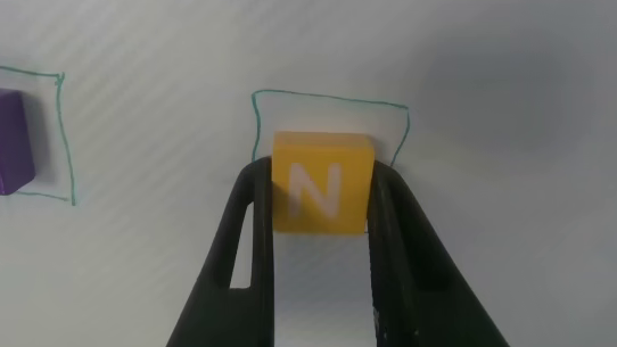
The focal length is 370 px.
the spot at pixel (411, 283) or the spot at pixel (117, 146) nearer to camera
Closer: the spot at pixel (411, 283)
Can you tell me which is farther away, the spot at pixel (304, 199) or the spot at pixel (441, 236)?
The spot at pixel (441, 236) sits farther back.
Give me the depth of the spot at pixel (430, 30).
Depth: 112 millimetres.
